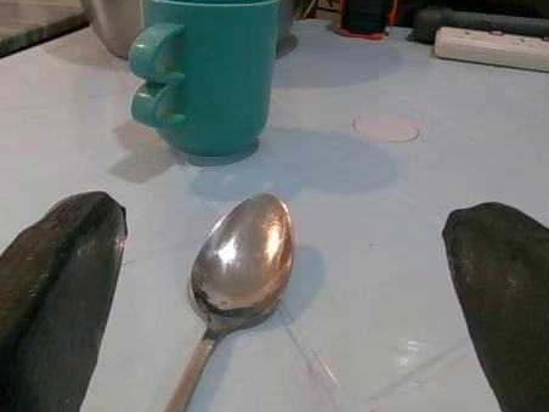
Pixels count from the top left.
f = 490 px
### If I'm looking through this camera, how far away is point <58, 113>?
Somewhere near 35.0 centimetres.

### Checking: how far is point <158, 249> from my camera right now?
It's about 22.6 centimetres away.

### Could you tell me how far apart point <158, 249> and point <58, 113> really are?
It's about 18.6 centimetres.

### From where this photo was taken, how far away is point <34, 327>?
I'd say 6.1 centimetres.

### Has point <322, 170> got more than 40 centimetres of space between it and the camera? True or false?
false

### Ranking point <313, 195> and point <284, 356> by distance from the camera, which comes out farther?
The more distant is point <313, 195>.

### Report the point-to-point distance between point <322, 170> and point <307, 113>.
My estimate is 9.2 centimetres.

